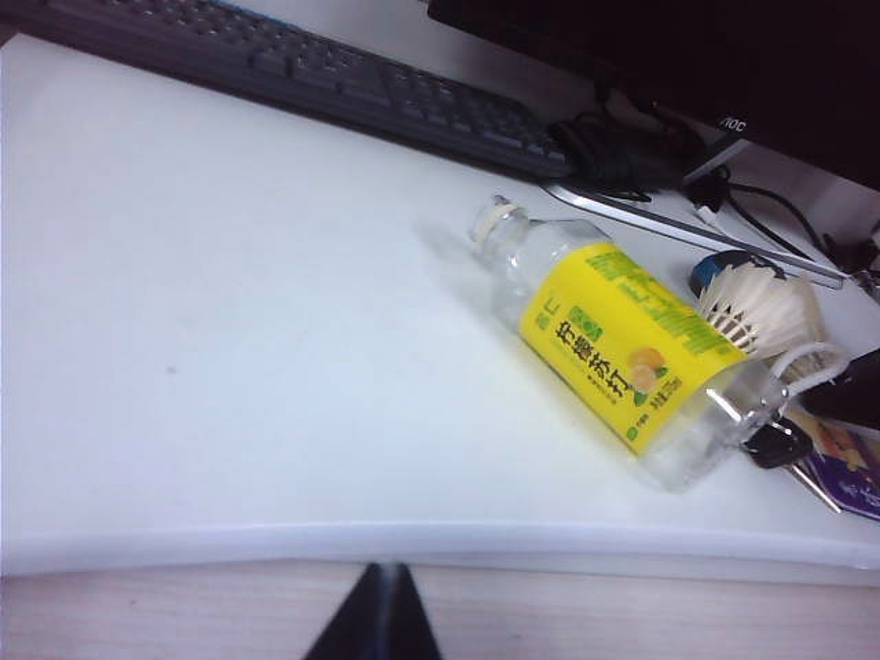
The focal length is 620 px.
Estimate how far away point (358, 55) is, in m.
0.491
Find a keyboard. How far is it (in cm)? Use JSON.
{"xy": [222, 47], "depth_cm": 39.2}
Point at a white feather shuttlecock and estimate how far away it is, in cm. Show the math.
Location: (759, 310)
Edges: (720, 272), (805, 341)
Size in pixels = sqrt((805 - 720)^2 + (341 - 272)^2) = 109 px
Real size: about 6.0 cm
Depth = focal length * real size / size in pixels = 620 * 6.0 / 109 = 34.1 cm
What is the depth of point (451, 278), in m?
0.338
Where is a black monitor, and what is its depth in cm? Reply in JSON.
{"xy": [780, 74], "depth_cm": 50.6}
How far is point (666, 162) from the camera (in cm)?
58.3
